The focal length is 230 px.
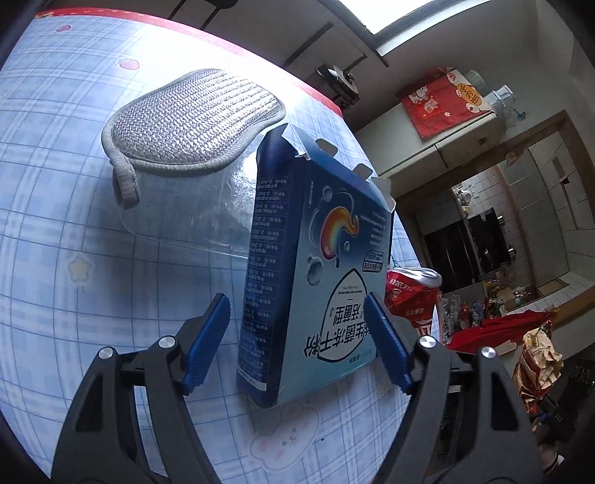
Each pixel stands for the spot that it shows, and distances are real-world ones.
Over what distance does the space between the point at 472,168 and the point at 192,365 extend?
214.5 cm

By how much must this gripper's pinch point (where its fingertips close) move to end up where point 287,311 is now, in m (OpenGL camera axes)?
(-0.005, 0.001, 0.026)

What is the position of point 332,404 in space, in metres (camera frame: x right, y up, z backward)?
(0.030, -0.146, -0.162)

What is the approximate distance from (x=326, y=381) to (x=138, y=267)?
0.450 feet

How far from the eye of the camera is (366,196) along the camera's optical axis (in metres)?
0.156

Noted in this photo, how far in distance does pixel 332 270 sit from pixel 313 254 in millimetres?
21

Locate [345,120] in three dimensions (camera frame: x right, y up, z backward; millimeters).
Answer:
(379, 942, -1620)

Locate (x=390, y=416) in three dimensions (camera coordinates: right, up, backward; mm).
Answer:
(116, -222, -205)

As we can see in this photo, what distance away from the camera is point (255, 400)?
0.102 metres

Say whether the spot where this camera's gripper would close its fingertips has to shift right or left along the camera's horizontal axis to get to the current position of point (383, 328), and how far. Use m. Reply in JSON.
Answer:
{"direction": "right", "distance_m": 0.037}

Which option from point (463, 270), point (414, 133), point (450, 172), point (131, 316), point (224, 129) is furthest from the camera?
point (463, 270)

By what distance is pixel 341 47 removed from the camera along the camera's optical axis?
97.4 cm

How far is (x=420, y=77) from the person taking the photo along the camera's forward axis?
3.901 ft

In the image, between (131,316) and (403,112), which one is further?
(403,112)

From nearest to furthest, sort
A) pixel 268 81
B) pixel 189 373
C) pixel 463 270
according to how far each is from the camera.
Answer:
pixel 189 373 < pixel 268 81 < pixel 463 270

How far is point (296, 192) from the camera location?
0.363 feet

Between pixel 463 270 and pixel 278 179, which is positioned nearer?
pixel 278 179

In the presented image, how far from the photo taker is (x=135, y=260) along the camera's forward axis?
110 millimetres

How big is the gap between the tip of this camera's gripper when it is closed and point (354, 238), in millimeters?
53

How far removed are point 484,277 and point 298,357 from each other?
3454mm

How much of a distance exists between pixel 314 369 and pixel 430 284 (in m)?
0.148

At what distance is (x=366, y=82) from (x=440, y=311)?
2368 mm

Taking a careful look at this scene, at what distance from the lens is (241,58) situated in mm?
274

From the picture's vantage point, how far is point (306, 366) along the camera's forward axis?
115 mm

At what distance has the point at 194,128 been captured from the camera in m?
0.111

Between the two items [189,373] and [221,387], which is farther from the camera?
[221,387]

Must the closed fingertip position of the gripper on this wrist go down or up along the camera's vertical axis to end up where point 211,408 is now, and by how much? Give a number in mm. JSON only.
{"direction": "down", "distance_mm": 69}
